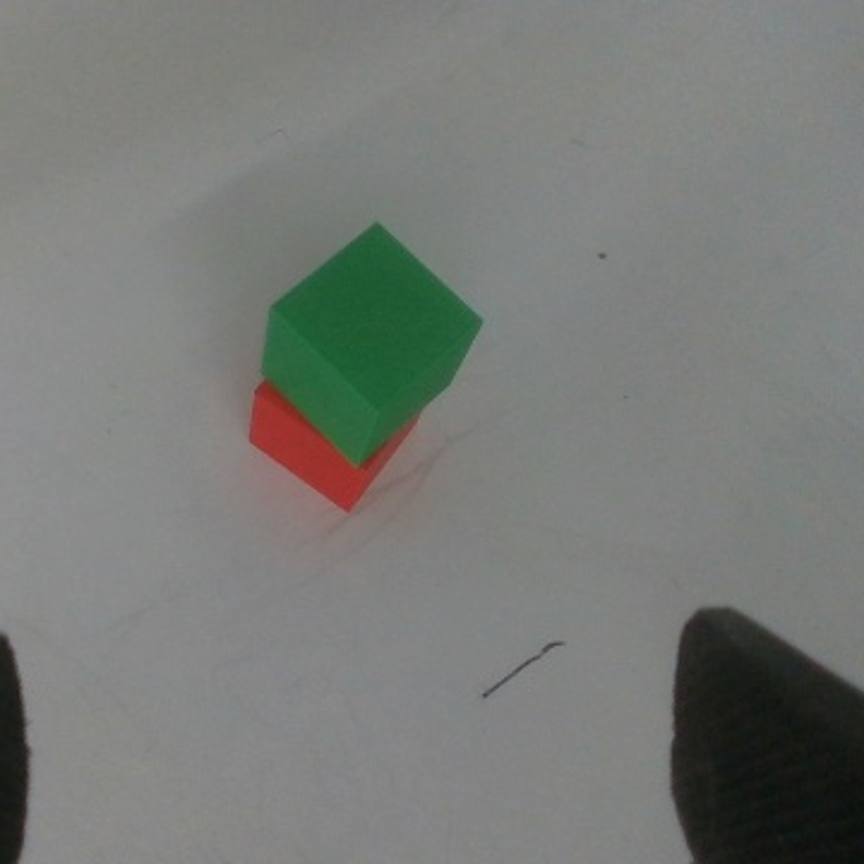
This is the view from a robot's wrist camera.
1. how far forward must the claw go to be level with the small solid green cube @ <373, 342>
23cm
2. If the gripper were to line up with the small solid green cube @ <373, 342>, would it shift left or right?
Right
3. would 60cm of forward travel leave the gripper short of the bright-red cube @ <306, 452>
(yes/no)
No
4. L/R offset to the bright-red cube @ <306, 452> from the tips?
1cm left
